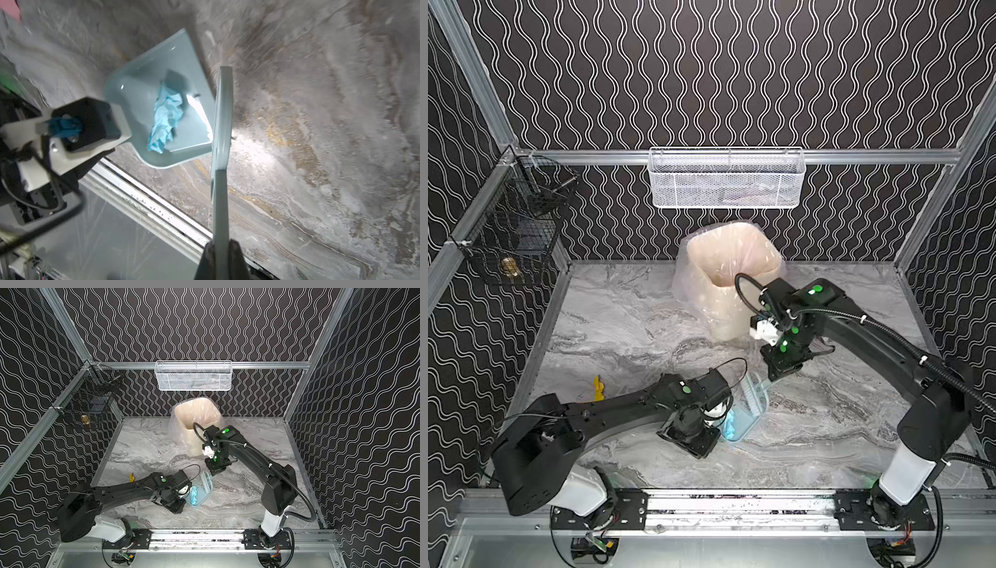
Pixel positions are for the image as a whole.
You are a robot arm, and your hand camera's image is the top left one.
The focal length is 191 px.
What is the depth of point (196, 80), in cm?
22.3
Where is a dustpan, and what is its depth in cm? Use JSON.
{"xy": [135, 97], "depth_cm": 24.1}
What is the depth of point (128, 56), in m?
0.24
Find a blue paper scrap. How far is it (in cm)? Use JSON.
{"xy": [166, 117], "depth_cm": 22.5}
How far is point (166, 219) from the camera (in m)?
0.35
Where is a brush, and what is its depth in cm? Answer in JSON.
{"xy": [223, 120], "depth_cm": 10.9}
